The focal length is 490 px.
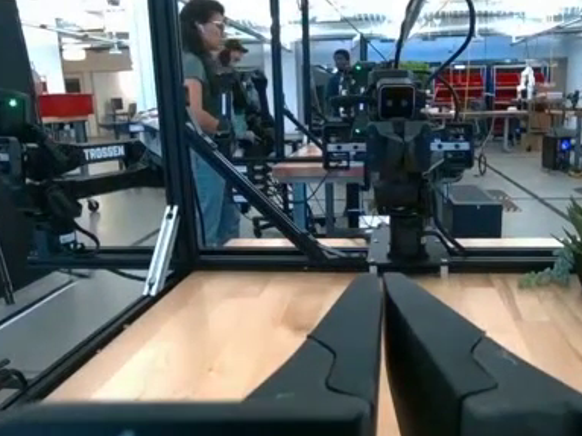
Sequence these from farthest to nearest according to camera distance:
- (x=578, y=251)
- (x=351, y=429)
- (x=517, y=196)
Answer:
(x=517, y=196), (x=578, y=251), (x=351, y=429)

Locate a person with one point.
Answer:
(205, 107)

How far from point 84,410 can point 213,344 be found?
0.555 meters

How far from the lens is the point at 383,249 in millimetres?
792

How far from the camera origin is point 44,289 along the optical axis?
3.194 meters

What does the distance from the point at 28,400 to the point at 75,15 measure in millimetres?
4752

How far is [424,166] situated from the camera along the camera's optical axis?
0.569m

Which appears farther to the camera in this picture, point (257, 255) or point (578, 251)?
point (257, 255)

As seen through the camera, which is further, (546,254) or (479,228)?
(479,228)

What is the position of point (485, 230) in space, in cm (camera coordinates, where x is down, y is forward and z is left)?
(6.0, 237.2, -96.9)

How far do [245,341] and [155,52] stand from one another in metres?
0.458

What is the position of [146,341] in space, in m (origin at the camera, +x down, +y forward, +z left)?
(0.142, 0.594, 0.166)

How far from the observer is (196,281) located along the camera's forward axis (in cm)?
78.1

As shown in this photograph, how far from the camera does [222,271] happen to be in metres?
0.823

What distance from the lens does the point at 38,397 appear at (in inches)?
19.55

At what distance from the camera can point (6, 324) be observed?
2.750 metres

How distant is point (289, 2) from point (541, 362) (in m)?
3.297

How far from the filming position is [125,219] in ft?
12.407
